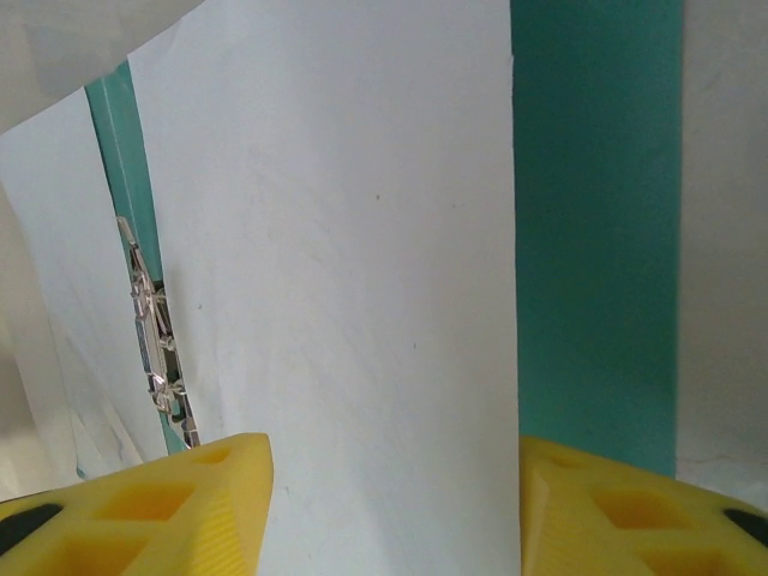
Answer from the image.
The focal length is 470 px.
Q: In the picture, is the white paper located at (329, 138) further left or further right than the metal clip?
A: Right.
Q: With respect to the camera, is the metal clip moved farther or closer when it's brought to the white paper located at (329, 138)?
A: Closer.
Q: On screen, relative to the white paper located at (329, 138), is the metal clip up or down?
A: Down.
